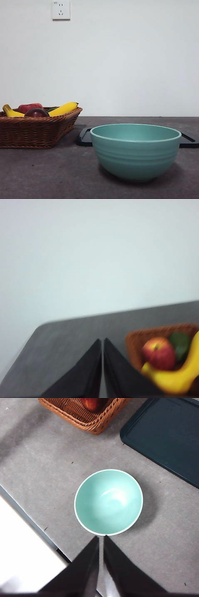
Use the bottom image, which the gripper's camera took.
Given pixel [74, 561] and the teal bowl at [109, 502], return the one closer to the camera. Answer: Pixel [74, 561]
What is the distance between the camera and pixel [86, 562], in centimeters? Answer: 8.6 cm
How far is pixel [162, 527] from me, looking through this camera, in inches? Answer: 13.2 in
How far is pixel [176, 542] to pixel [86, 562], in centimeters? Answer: 27.6 cm
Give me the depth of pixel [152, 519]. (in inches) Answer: 13.6 in
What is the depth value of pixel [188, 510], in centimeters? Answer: 33.3 cm
